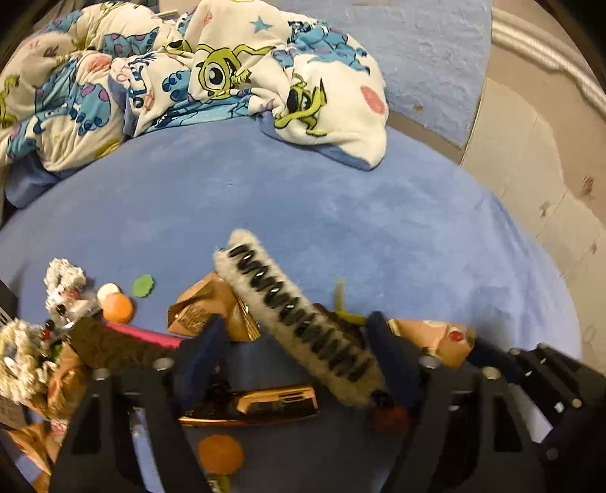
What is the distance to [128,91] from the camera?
31.9 centimetres

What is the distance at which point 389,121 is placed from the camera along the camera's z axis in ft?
1.671

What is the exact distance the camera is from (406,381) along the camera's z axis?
0.072m

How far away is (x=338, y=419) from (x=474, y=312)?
0.128 meters

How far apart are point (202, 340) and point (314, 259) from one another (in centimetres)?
10.5

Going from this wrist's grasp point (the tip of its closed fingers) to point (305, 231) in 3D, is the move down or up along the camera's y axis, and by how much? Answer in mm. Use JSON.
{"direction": "up", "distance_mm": 53}

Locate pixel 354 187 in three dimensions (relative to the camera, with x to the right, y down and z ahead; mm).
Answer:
(59, -68, 229)

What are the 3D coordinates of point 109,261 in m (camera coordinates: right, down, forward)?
(-0.183, 0.008, 0.173)

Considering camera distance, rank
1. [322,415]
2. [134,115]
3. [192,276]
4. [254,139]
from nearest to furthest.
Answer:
1. [322,415]
2. [192,276]
3. [254,139]
4. [134,115]

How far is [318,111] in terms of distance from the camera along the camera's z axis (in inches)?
10.02

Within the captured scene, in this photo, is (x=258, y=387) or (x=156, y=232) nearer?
(x=258, y=387)

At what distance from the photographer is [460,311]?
139mm

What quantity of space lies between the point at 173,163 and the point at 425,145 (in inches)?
16.10

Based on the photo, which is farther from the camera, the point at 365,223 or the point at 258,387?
the point at 365,223

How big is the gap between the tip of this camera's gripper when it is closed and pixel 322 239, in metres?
0.074

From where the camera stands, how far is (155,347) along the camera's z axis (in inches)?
3.78

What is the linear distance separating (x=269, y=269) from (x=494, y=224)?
25.6 cm

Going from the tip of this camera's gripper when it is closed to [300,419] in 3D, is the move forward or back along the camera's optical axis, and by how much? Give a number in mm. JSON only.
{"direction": "back", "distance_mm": 26}

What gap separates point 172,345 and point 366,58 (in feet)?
1.937

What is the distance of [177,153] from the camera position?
305mm

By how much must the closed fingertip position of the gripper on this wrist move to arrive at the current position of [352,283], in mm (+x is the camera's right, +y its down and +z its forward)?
(39, -14, 28)

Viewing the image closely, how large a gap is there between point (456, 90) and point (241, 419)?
0.604 m

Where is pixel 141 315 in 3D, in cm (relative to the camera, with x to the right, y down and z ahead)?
(-11.6, 4.6, 14.1)

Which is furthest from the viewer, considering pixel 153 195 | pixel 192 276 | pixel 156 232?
pixel 153 195

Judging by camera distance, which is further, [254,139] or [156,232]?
[254,139]

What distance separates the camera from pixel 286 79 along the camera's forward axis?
313 mm

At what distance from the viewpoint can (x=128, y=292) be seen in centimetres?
15.3
